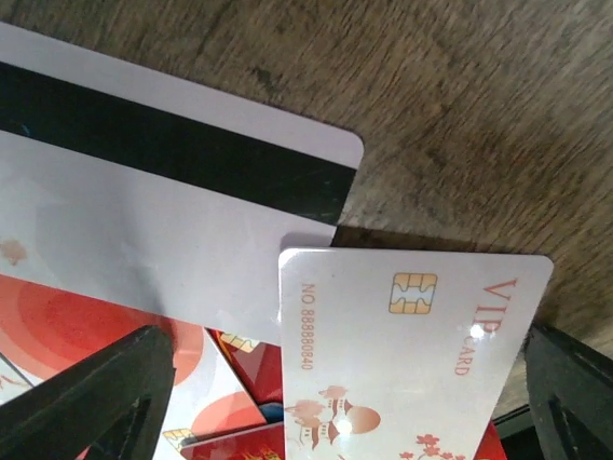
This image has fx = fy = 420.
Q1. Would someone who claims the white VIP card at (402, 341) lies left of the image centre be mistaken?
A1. Yes.

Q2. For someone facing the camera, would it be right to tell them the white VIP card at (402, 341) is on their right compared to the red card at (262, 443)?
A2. No.

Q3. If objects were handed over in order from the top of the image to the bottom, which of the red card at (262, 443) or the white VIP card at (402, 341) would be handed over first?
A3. The white VIP card.

